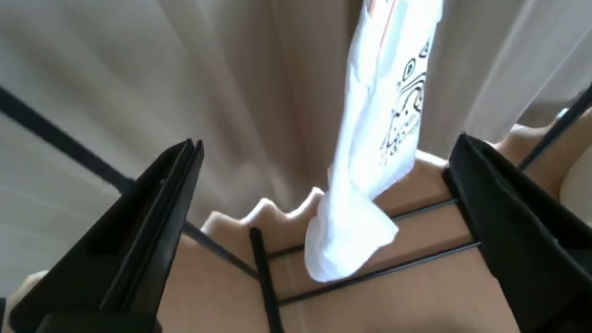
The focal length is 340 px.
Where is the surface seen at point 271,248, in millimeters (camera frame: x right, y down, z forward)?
(-89, 302, 1283)

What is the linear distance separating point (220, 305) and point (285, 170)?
56.2cm

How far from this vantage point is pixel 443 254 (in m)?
1.161

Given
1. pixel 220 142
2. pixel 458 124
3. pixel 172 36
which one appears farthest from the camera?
pixel 458 124

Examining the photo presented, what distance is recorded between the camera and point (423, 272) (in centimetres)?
115.7

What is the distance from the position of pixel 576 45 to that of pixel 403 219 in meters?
0.710

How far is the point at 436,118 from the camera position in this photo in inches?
42.42

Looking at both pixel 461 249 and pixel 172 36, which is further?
pixel 461 249

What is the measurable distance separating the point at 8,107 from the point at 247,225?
1072mm

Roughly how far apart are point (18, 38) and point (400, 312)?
1.170m

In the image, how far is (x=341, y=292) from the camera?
117.2cm

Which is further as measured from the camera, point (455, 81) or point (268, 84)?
point (455, 81)

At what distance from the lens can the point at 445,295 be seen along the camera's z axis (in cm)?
111.6

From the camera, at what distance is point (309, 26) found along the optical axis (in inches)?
23.73

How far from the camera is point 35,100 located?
2.009 ft

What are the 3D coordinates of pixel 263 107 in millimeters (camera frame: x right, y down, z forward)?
(-69, -126, 738)

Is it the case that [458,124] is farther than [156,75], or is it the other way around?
[458,124]

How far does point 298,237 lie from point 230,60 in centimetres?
82.6

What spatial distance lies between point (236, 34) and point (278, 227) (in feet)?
2.884

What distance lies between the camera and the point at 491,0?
663 mm

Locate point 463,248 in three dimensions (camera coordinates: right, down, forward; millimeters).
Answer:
(565, 277, 1157)

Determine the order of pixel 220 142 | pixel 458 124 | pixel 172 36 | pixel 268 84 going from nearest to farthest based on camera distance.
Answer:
pixel 172 36 < pixel 268 84 < pixel 220 142 < pixel 458 124

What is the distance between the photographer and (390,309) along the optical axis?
3.691ft
